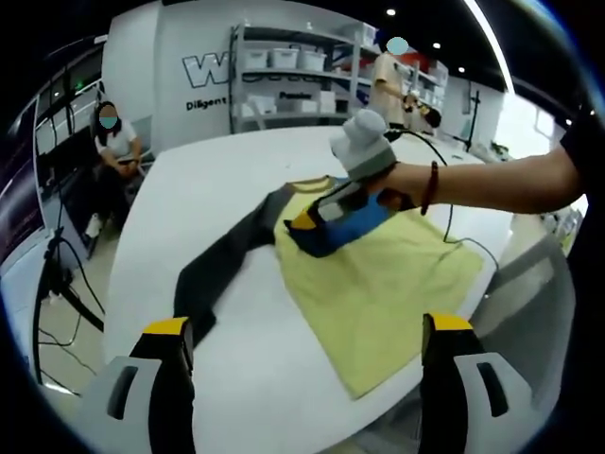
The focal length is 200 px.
the white table located at [246, 170] camera distance - 22.0 inches
farther from lens, the spot at [471, 201] or the spot at [283, 244] - the spot at [283, 244]
the white table located at [246, 170] → the spot at [471, 201] length - 21.7 inches
nearer item, the spot at [301, 80] vs the spot at [298, 331] - the spot at [298, 331]
viewer distance to the spot at [272, 344] - 7.7 inches
3D dist the spot at [422, 78] to the spot at [221, 312] - 189.5 inches
